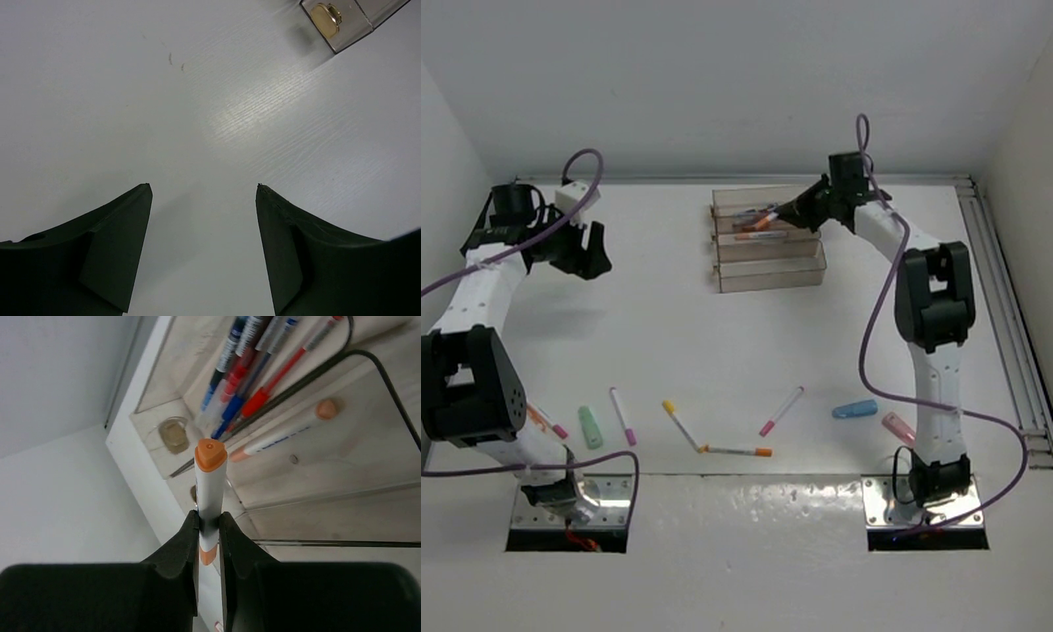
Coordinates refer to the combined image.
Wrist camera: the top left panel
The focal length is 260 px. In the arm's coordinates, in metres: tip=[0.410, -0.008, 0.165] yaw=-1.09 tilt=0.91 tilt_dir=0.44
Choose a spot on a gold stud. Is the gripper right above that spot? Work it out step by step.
Gold stud: pixel (325, 16)
Spot straight below the gripper: (198, 178)
Gap right in the picture ≈ 0.137 m
Gap up in the picture ≈ 0.173 m
Picture right, in the arm's axes = (cos(yaw), sin(yaw)) = (cos(-1.09), sin(-1.09)) = (0.462, -0.887)
Picture up, in the arm's axes = (-sin(yaw), cos(yaw)) = (0.887, 0.462)
Move = gap right * picture right + gap up * picture up = 0.137 * (0.462, -0.887) + 0.173 * (0.887, 0.462) = (0.217, -0.042) m
New position = tip + move = (0.410, -0.008) + (0.217, -0.042) = (0.627, -0.050) m
Distance to move = sqrt(0.217^2 + (-0.042)^2) = 0.221 m
Lined up (within 0.02 m)? 0.221 >= 0.02, so no
